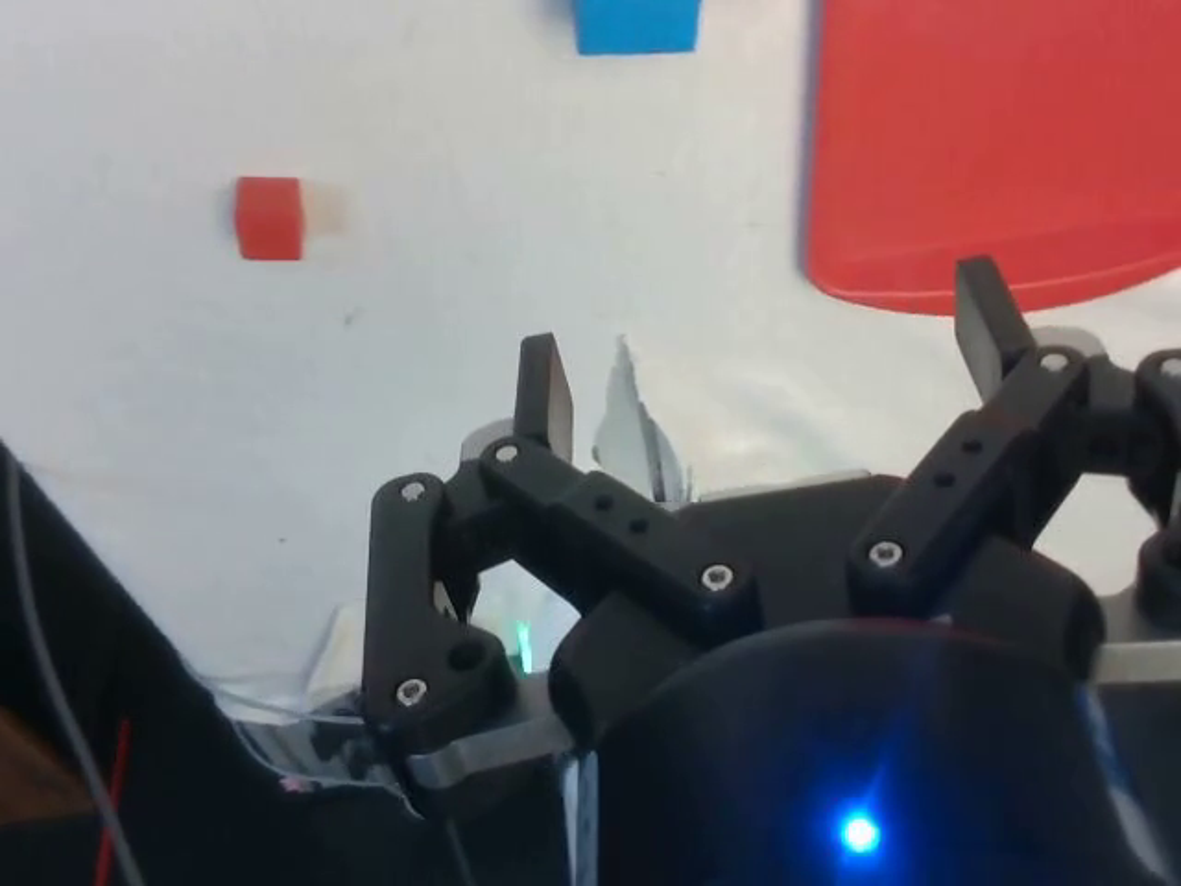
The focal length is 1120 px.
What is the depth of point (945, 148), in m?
0.58
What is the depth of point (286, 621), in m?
0.85
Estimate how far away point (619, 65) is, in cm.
52.7
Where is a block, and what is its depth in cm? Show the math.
Pixel: (268, 203)
Edges: (269, 178), (269, 259)
Size in pixels = 259 - 178 = 81 px
Real size ≈ 3.9 cm
Depth = focal length · real size / size in pixels = 1120 · 3.9 / 81 = 53.9 cm
